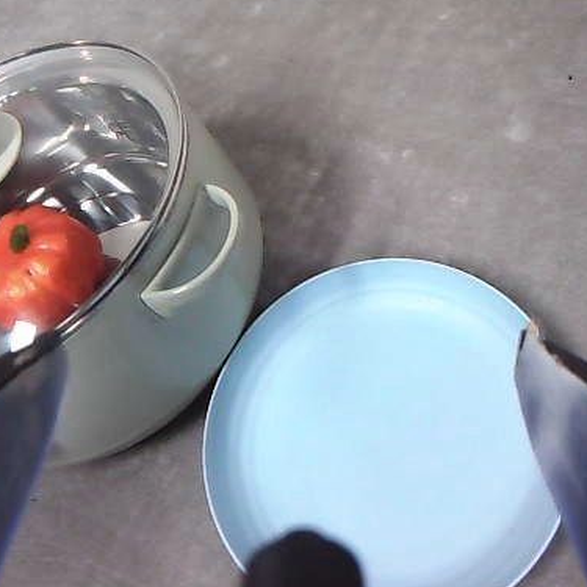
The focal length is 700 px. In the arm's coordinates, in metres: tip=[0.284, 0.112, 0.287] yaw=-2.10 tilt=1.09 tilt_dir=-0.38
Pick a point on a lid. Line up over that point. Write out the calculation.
Lid: pixel (0, 207)
Where the gripper would land: below the picture
Offset right in the picture ≈ -0.259 m
Offset up in the picture ≈ 0.246 m
Picture right, in the arm's axes = (cos(yaw), sin(yaw)) = (cos(-2.10), sin(-2.10)) = (-0.505, -0.863)
Picture up, in the arm's axes = (-sin(yaw), cos(yaw)) = (0.863, -0.505)
Move = offset right * picture right + offset up * picture up = -0.259 * (-0.505, -0.863) + 0.246 * (0.863, -0.505) = (0.343, 0.099) m
Goal = tip + move = (0.284, 0.112) + (0.343, 0.099) = (0.627, 0.211) m
Distance to move = sqrt(0.343^2 + 0.099^2) = 0.357 m
Lined up before the move (within 0.02 m)? 0.357 >= 0.02, so no
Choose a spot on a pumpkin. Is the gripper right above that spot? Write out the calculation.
Pumpkin: pixel (33, 266)
Where the gripper would land: below the picture
Offset right in the picture ≈ -0.205 m
Offset up in the picture ≈ 0.173 m
Picture right, in the arm's axes = (cos(yaw), sin(yaw)) = (cos(-2.10), sin(-2.10)) = (-0.505, -0.863)
Picture up, in the arm's axes = (-sin(yaw), cos(yaw)) = (0.863, -0.505)
Move = offset right * picture right + offset up * picture up = -0.205 * (-0.505, -0.863) + 0.173 * (0.863, -0.505) = (0.253, 0.090) m
Goal = tip + move = (0.284, 0.112) + (0.253, 0.090) = (0.537, 0.202) m
Distance to move = sqrt(0.253^2 + 0.090^2) = 0.269 m
Lined up (within 0.02 m)? 0.269 >= 0.02, so no
